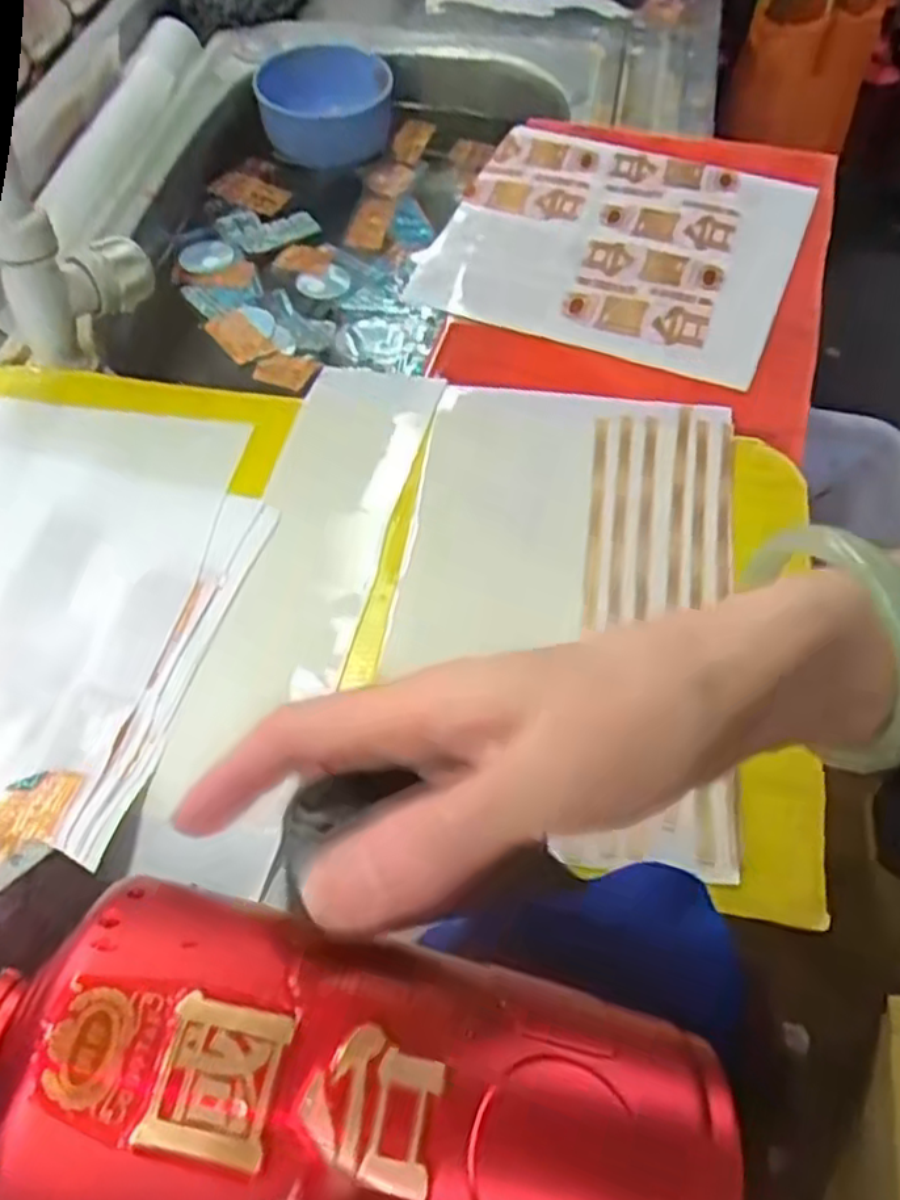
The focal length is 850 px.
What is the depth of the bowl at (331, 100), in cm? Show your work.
Edge pixels: (253, 89), (393, 89)
True span ~ 11.6 cm
Span in pixels = 393 - 253 = 140 px
Distance from the camera = focal length * true span / span in pixels = 850 * 11.6 / 140 = 70.4 cm
